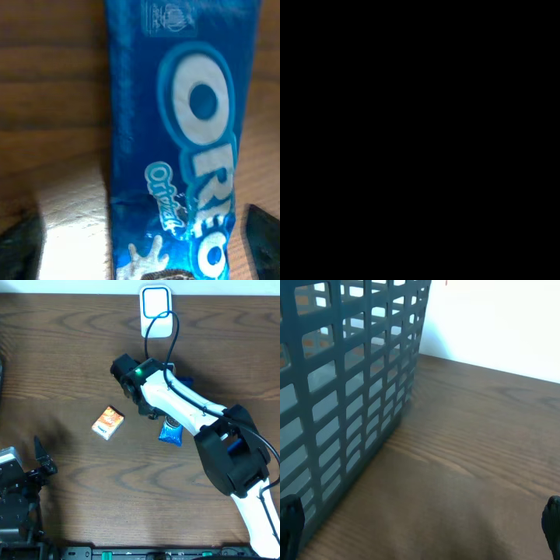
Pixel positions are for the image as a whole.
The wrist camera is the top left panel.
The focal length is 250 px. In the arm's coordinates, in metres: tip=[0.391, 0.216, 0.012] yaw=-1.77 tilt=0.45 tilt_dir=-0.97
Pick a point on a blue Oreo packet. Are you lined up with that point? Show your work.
Blue Oreo packet: pixel (184, 140)
Where the gripper would land: (137, 231)
Gap right in the image ≈ 0.014 m
Gap up in the image ≈ 0.036 m
Image right, in the arm's axes = (cos(yaw), sin(yaw)) = (cos(-1.77), sin(-1.77)) = (-0.198, -0.980)
Image up, in the arm's axes = (-sin(yaw), cos(yaw)) = (0.980, -0.198)
Move = gap right · image right + gap up · image up = 0.014 · (-0.198, -0.980) + 0.036 · (0.980, -0.198) = (0.033, -0.021) m
Target = tip + move = (0.391, 0.216) + (0.033, -0.021) = (0.424, 0.195) m
Distance to move = √(0.033² + (-0.021)²) = 0.039 m
Lined up (within 0.02 m)? 0.039 ≥ 0.02, so no
